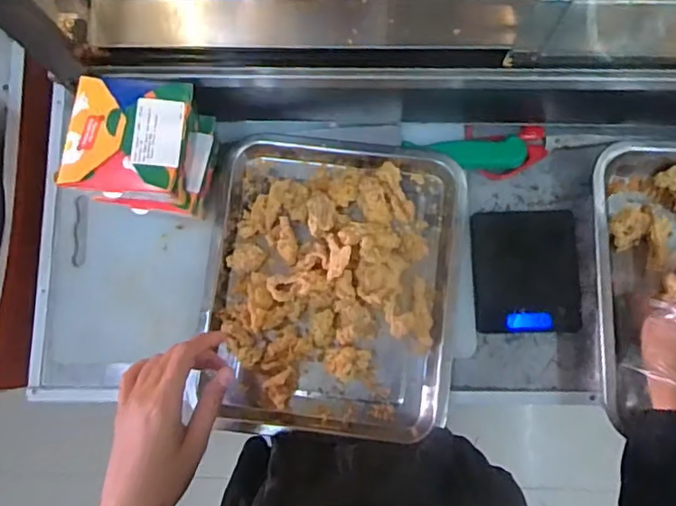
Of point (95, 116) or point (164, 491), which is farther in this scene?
point (95, 116)

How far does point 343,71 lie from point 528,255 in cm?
27.5

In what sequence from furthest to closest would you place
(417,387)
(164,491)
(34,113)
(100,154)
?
1. (34,113)
2. (417,387)
3. (100,154)
4. (164,491)

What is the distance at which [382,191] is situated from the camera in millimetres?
596

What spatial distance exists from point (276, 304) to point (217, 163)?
16.4 centimetres

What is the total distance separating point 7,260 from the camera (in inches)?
25.06

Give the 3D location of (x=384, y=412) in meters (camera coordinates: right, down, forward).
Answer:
(0.046, 0.158, 0.581)

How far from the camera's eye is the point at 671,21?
623 millimetres

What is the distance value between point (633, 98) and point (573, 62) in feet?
0.238

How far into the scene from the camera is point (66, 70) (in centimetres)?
52.5

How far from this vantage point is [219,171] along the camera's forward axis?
62.4 cm

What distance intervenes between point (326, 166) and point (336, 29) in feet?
0.600

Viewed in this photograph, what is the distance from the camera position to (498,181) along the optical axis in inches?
24.80

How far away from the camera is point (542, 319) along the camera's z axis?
23.22 inches

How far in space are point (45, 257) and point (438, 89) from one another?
18.45 inches

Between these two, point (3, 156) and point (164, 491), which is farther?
point (3, 156)

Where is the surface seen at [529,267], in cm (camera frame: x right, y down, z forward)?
(19.6, 1.5, 60.1)

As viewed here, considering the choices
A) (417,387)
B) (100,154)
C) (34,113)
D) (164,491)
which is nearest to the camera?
(164,491)

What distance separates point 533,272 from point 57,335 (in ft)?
1.655

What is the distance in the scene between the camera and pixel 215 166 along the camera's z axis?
622 mm

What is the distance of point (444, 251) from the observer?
605 millimetres

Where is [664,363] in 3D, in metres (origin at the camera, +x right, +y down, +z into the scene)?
(0.287, 0.097, 0.515)

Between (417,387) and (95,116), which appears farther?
(417,387)
